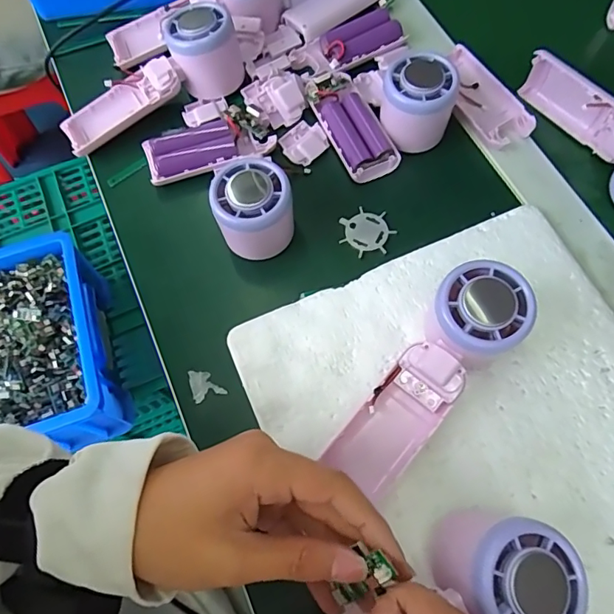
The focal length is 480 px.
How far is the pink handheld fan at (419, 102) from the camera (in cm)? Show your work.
Edges: (419, 51), (419, 152)
True size ≈ 8.0 cm
Apparent size = 152 − 51 = 101 px
Depth = focal length × true size / apparent size = 480 × 8.0 / 101 = 38.0 cm
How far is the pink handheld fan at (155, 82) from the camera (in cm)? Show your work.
Edges: (60, 125), (240, 49)
True size ≈ 16.7 cm
Apparent size = √((240 − 60)² + (125 − 49)²) = 195 px
Depth = focal length × true size / apparent size = 480 × 16.7 / 195 = 41.1 cm
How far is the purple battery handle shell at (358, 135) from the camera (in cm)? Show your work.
Edges: (322, 77), (379, 178)
True size ≈ 9.7 cm
Apparent size = √((379 − 322)² + (178 − 77)²) = 116 px
Depth = focal length × true size / apparent size = 480 × 9.7 / 116 = 40.1 cm
